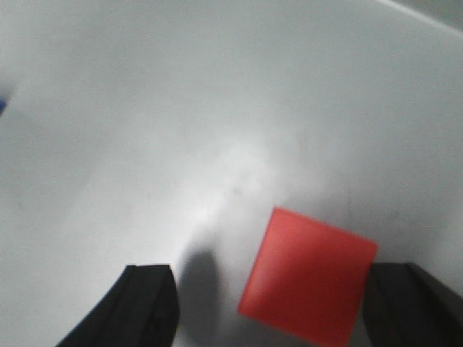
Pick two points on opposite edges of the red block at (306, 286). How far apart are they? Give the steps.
Actual span ≈ 3.5 cm
Edge pixels: (290, 333), (328, 225)
Span in the image = sqrt((328 - 290)^2 + (333 - 225)^2) = 114 px
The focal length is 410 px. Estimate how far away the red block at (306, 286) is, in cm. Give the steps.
Distance from the camera = focal length * actual span / span in the image = 410 * 3.5 / 114 = 12.6 cm
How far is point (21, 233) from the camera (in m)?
0.168
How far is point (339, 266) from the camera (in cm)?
12.6
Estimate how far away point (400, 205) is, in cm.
16.4
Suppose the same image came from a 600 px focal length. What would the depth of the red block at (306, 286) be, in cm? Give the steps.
Distance from the camera = focal length * actual span / span in the image = 600 * 3.5 / 114 = 18.4 cm
